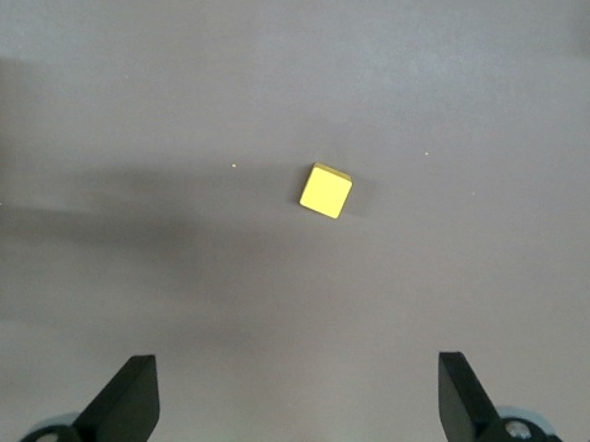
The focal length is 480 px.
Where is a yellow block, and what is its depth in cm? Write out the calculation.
Position in the image: (325, 193)
Edges: (317, 212), (335, 169)
Apparent span = √((335 - 317)² + (212 - 169)²) = 47 px
Real span ≈ 5.4 cm
Distance = focal length · real span / apparent span = 480 · 5.4 / 47 = 55.1 cm
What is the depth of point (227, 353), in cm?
66.3
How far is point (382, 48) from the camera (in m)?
0.58
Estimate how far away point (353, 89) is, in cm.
59.3
